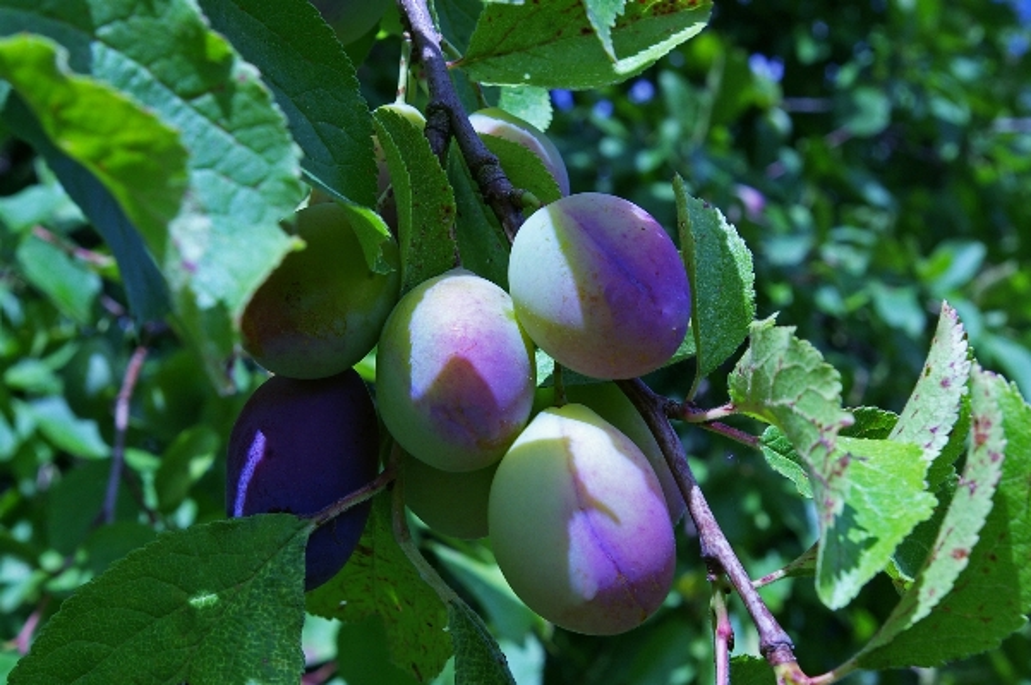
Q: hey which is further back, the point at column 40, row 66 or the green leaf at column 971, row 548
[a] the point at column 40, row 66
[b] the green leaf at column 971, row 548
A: b
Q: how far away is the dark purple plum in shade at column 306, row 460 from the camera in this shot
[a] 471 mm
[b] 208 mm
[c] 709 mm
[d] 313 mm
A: d
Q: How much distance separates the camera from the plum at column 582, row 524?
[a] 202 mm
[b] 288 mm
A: b
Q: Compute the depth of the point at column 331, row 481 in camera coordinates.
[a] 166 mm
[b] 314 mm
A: b
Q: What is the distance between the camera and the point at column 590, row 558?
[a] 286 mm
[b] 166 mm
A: a
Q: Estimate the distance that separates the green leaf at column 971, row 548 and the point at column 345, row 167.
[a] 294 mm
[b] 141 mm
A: b
